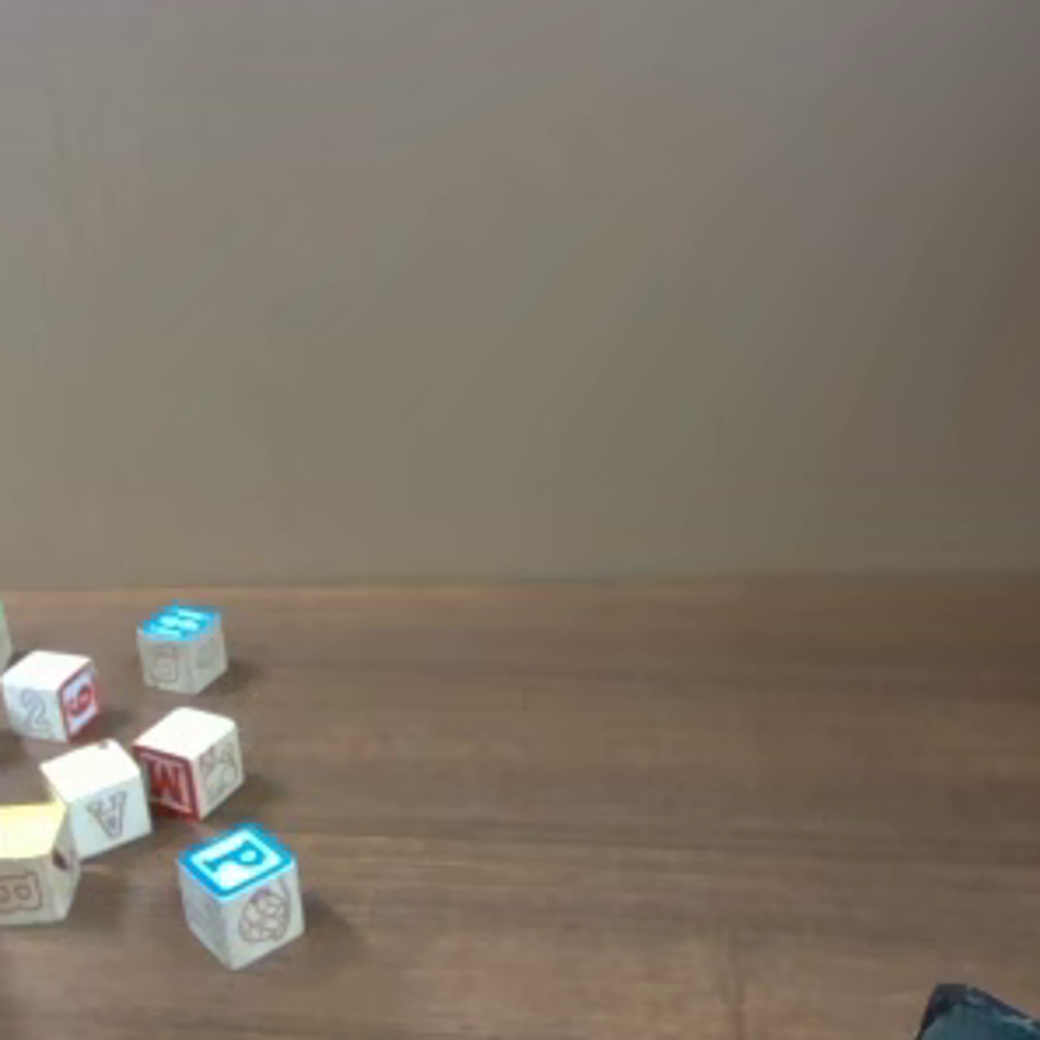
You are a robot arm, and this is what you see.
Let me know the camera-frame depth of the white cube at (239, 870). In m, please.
I'd say 0.367m.

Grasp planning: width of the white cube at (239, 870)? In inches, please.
Probably around 1.6in.

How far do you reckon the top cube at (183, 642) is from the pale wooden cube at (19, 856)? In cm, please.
About 16.3cm, straight-line.

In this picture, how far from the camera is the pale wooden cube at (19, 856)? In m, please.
0.384m from the camera.

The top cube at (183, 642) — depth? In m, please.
It's about 0.528m away.

